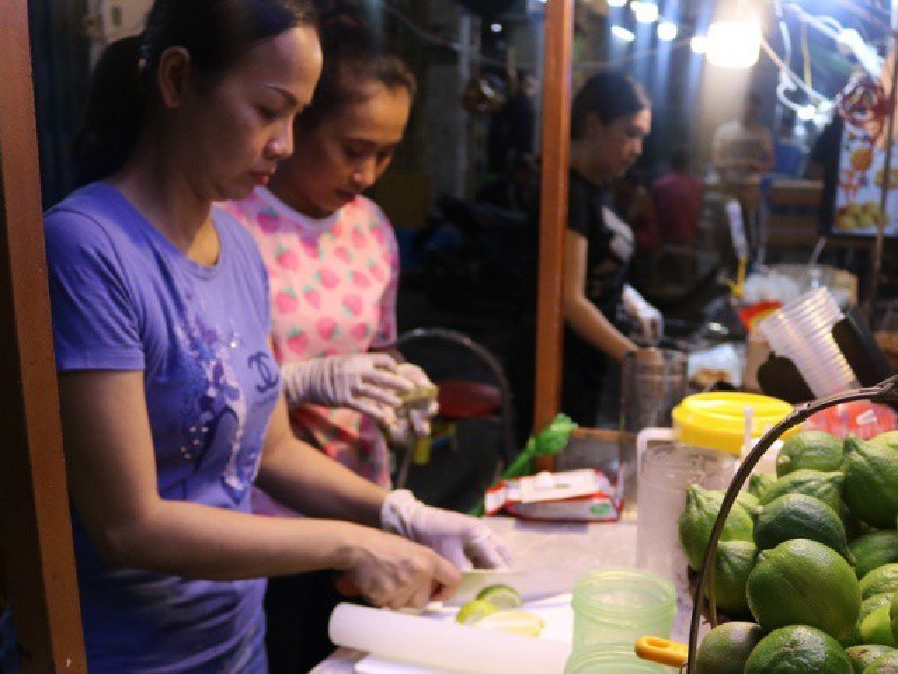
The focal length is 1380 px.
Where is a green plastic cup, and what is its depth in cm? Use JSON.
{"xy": [622, 607], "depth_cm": 109.7}
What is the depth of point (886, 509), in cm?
101.3
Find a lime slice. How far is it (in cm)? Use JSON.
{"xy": [514, 622], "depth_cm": 123.7}
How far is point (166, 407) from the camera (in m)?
1.252
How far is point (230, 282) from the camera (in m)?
1.363
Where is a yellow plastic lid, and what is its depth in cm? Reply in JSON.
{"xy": [726, 419], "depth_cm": 139.1}
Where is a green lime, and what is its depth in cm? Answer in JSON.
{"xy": [804, 589], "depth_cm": 88.2}
